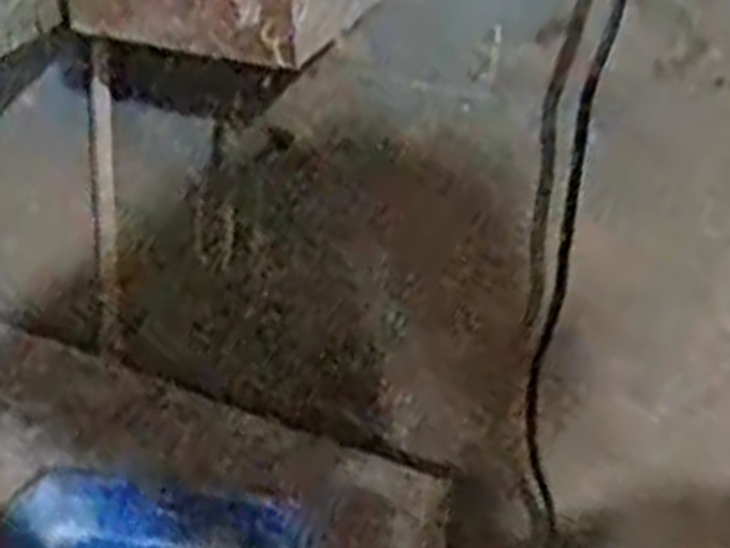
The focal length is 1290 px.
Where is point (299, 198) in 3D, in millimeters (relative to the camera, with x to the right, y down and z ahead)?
(-42, -48, 813)

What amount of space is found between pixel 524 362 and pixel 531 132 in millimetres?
161

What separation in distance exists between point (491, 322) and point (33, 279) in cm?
34.3

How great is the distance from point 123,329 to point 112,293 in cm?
2.8

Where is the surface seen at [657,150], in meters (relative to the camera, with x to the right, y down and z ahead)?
(0.158, -0.068, 0.704)

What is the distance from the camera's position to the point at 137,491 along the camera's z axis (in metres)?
0.77

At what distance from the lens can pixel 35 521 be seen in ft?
2.56

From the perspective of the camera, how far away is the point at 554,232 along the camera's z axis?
27.67 inches

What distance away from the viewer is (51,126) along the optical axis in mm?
854

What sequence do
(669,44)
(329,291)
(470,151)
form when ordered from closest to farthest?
(669,44) < (470,151) < (329,291)

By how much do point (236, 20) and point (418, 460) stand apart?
371 mm

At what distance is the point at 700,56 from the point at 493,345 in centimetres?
22.4

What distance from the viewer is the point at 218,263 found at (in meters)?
0.86

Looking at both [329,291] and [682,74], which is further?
[329,291]

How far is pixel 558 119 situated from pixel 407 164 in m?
0.11

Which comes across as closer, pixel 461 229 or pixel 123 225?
pixel 461 229

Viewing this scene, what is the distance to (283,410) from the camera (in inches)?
35.40

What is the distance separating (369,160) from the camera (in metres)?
0.77

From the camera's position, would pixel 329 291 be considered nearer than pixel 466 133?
No

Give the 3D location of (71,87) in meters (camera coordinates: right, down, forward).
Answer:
(-0.193, -0.122, 0.830)

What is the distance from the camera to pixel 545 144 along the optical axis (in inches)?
27.44

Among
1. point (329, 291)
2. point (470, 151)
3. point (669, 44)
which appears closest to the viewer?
point (669, 44)

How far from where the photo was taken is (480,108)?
2.323ft
